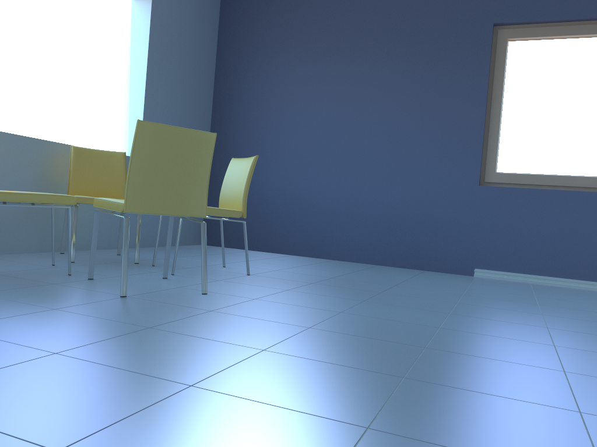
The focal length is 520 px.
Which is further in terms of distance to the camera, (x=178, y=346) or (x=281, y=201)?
(x=281, y=201)

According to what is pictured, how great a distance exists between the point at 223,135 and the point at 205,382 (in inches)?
157

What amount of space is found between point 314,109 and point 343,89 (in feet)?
1.00

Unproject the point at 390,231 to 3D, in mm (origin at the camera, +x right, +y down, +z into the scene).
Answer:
(763, 70, 4295)

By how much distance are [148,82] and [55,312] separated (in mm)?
2816

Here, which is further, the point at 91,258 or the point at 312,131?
the point at 312,131

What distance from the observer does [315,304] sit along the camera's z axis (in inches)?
87.8

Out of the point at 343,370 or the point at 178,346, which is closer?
the point at 343,370

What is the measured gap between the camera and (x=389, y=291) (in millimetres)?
2794

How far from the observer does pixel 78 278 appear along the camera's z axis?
2396 mm

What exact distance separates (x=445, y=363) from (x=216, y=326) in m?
0.72

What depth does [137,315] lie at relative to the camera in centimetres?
174

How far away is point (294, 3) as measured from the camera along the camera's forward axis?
4651mm

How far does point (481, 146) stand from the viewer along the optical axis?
13.2ft

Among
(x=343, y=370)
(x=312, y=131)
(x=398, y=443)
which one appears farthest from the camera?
(x=312, y=131)

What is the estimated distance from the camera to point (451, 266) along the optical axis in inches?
162

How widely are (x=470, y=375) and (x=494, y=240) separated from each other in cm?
286

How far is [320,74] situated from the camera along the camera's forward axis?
454 centimetres

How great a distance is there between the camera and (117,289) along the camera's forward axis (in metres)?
2.19

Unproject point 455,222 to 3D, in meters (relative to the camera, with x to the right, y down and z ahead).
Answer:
(1.24, -0.01, 4.10)

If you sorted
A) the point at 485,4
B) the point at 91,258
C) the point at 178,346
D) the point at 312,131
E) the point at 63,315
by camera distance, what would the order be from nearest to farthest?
the point at 178,346, the point at 63,315, the point at 91,258, the point at 485,4, the point at 312,131

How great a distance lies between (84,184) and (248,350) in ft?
7.60

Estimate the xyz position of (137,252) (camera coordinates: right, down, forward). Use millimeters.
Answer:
(-970, 174, 3112)
